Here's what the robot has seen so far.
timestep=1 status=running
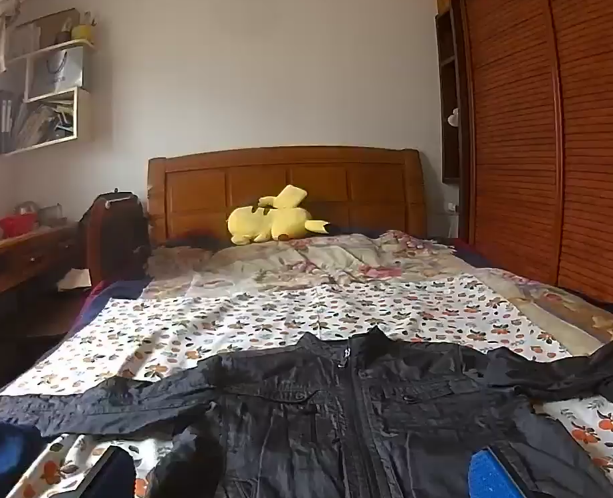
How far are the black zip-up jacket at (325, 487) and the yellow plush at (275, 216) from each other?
1.67 m.
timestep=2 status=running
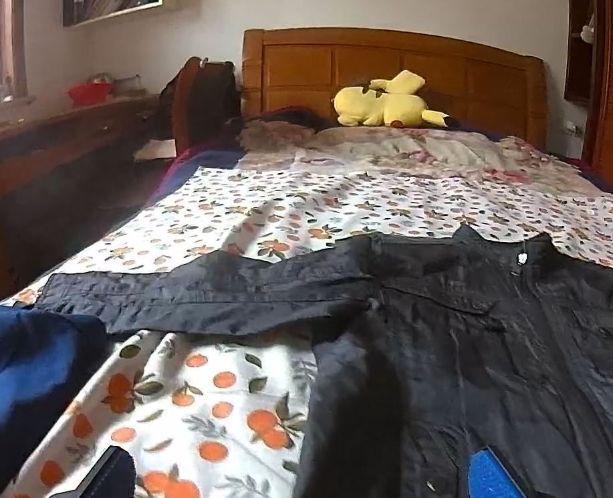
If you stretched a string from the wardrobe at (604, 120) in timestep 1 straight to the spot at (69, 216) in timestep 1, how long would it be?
2.56 m.
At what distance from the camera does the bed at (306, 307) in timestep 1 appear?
1.17 m.
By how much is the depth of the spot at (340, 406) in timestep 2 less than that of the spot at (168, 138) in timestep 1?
1.90 m.
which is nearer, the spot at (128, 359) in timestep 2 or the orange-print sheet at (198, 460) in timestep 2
The orange-print sheet at (198, 460) in timestep 2.
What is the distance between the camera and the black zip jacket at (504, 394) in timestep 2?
0.31 m.
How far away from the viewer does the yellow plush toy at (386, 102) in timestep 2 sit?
1.70 m.
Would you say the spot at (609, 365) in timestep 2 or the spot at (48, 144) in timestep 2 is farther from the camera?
The spot at (48, 144) in timestep 2.
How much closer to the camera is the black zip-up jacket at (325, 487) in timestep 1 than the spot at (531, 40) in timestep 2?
1.36 m.
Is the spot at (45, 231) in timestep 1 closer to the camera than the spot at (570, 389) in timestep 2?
No.
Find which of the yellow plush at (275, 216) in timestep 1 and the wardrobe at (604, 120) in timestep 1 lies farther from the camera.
The yellow plush.
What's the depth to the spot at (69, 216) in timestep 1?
2.15 m.
